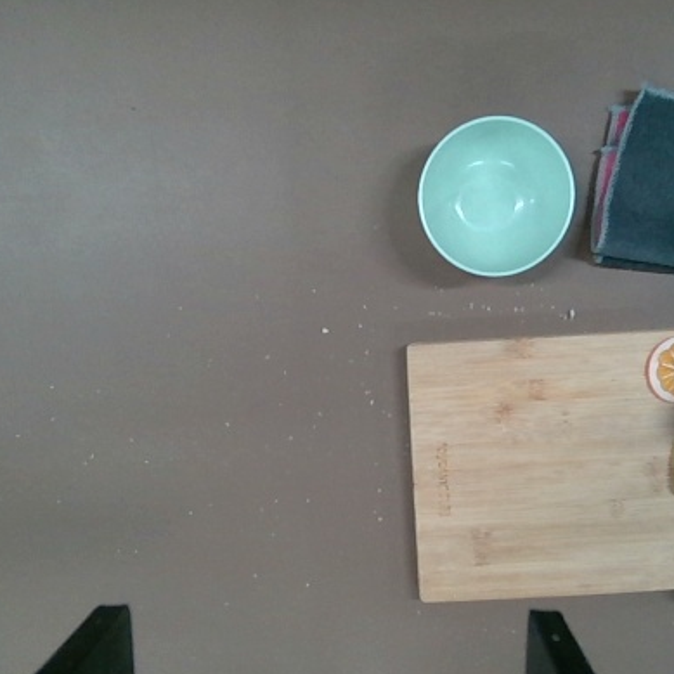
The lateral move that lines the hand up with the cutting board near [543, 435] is 6.2 inches to the right.
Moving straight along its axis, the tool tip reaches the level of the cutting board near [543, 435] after 16.4 inches.
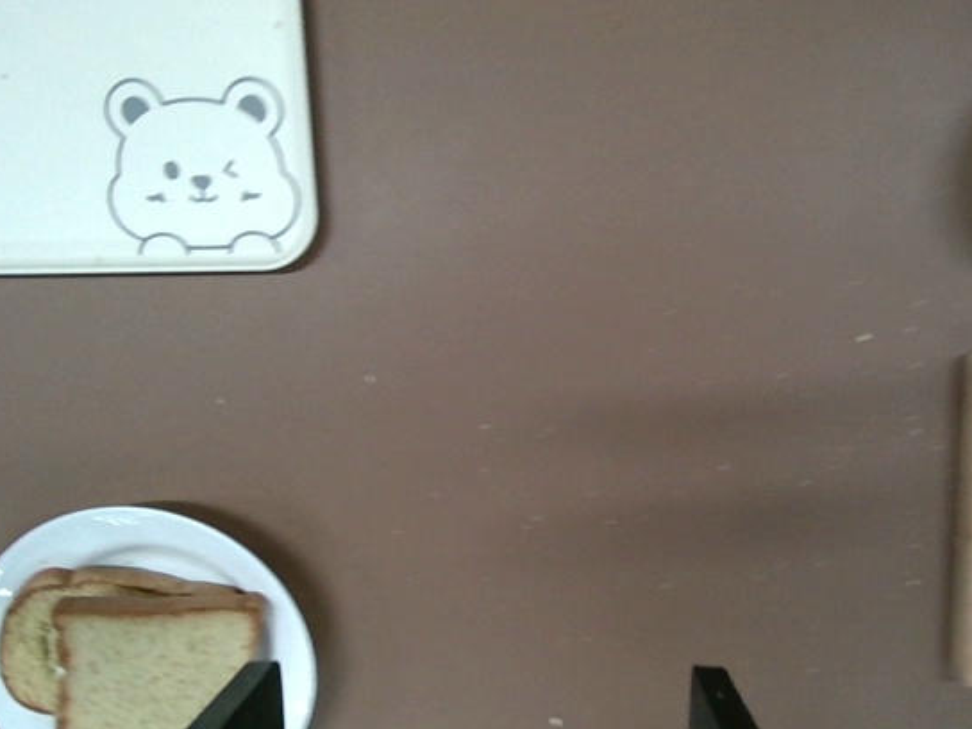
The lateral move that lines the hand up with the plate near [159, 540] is 9.2 inches to the left.
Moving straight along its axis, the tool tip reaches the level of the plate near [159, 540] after 11.2 inches.
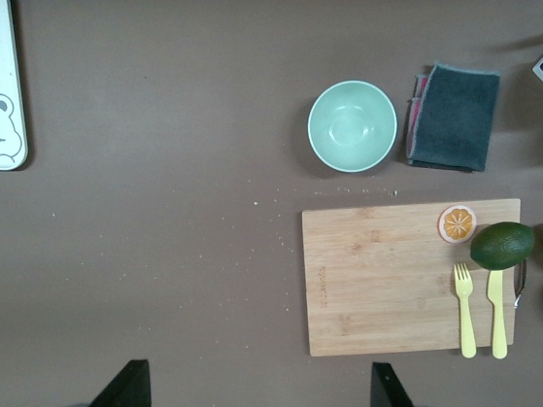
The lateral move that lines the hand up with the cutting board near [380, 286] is 6.2 inches to the right.
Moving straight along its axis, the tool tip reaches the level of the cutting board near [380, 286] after 16.3 inches.
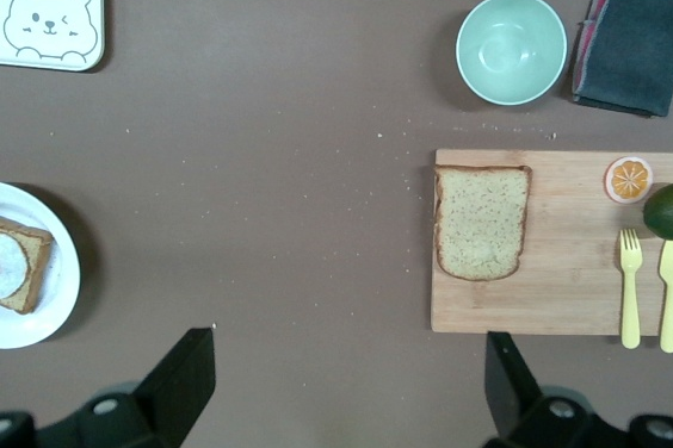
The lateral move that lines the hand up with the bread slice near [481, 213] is 5.1 inches to the right.
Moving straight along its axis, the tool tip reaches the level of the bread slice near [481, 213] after 15.2 inches.
